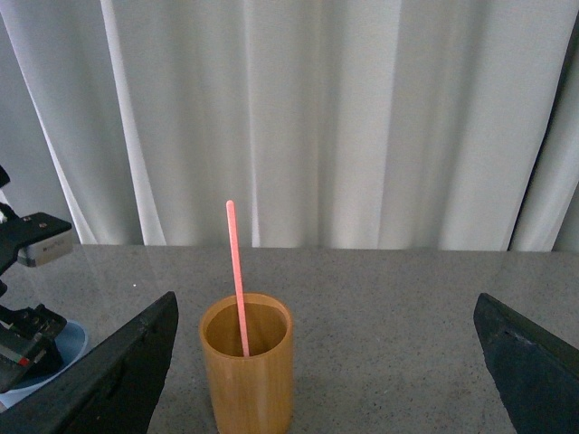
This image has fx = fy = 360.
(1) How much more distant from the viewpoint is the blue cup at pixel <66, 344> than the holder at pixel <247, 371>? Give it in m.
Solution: Around 0.058 m, I think.
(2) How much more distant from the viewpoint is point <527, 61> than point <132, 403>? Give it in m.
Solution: Around 0.408 m, I think.
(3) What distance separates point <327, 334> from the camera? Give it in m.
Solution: That's 0.467 m.
